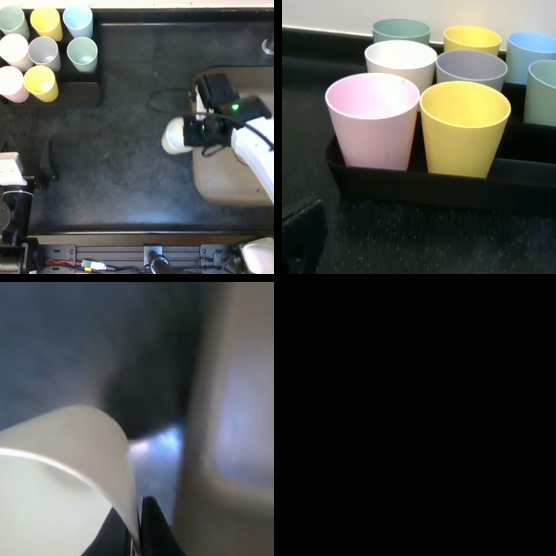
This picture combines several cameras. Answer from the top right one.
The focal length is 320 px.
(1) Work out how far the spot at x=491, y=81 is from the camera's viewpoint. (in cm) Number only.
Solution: 30.6
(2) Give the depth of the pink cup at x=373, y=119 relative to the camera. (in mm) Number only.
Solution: 240
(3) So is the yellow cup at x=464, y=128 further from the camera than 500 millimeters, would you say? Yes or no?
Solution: No.
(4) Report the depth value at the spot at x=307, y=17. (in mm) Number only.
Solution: 493
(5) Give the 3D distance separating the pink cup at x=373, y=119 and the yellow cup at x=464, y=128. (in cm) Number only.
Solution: 6.6
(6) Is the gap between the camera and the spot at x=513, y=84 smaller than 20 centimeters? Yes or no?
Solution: No.
